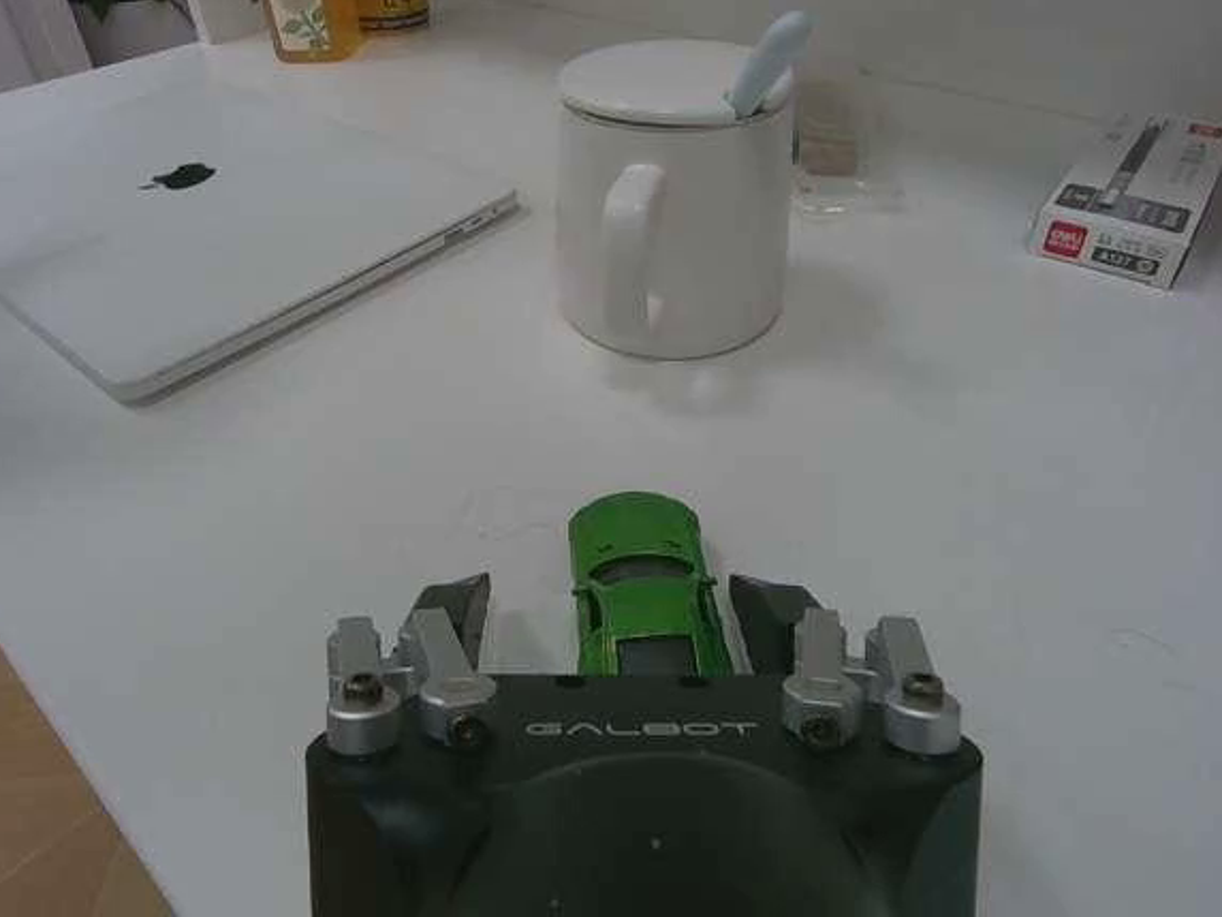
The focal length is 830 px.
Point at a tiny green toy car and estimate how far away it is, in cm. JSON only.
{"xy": [646, 586], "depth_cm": 20.3}
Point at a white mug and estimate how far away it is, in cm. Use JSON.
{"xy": [674, 184], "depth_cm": 26.8}
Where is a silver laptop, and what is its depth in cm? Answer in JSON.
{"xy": [161, 231], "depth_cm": 38.9}
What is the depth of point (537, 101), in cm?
53.4
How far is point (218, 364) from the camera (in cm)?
31.9
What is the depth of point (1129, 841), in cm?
17.5
